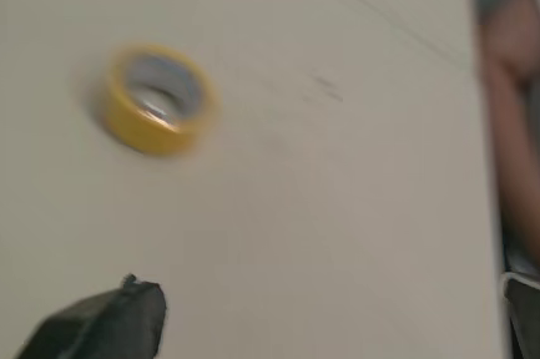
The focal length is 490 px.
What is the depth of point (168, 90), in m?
0.21
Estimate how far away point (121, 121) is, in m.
0.20
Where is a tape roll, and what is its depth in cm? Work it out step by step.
Position in the image: (160, 101)
Edges: (108, 83), (207, 120)
Size in pixels = sqrt((207 - 108)**2 + (120 - 83)**2) = 106 px
Actual size ~ 4.1 cm
Depth = focal length * actual size / size in pixels = 490 * 4.1 / 106 = 19.0 cm
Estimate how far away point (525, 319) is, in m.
0.09
